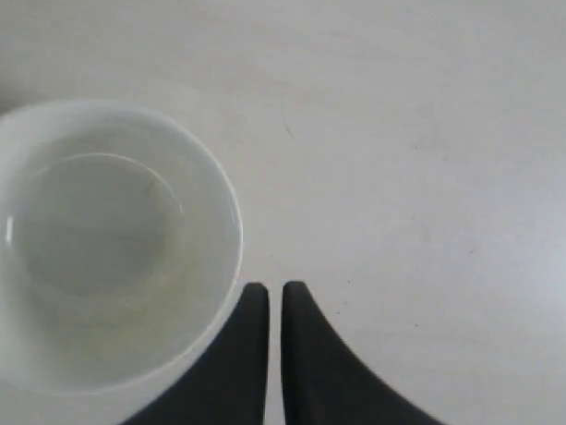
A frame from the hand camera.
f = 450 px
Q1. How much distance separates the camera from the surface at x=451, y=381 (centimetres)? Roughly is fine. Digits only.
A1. 32

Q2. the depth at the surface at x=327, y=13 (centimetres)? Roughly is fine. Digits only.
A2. 26

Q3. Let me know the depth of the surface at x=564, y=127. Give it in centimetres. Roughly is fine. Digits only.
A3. 31

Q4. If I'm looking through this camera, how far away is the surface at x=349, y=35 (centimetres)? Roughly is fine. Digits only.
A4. 26

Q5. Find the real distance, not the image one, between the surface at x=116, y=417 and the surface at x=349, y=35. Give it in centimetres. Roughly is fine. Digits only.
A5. 25

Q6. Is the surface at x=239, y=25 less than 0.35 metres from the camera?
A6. yes

